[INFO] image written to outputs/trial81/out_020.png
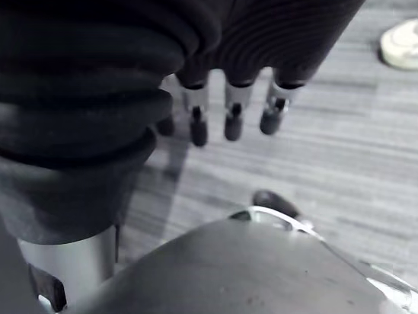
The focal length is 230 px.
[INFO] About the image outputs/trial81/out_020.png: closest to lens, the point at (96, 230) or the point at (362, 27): the point at (96, 230)
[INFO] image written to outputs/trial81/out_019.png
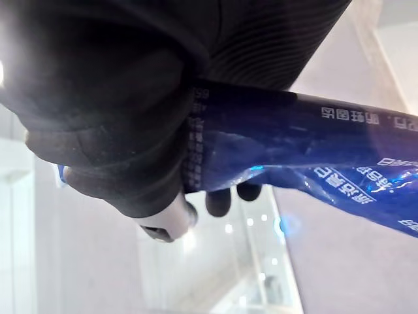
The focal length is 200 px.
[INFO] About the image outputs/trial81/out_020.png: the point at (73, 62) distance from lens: 41 mm
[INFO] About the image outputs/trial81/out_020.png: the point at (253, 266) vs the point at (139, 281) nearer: the point at (139, 281)
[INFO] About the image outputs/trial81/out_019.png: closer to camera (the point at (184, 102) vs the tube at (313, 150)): the point at (184, 102)
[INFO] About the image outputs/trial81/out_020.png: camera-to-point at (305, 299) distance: 110 mm
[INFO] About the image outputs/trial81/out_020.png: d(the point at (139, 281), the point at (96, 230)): 21 mm
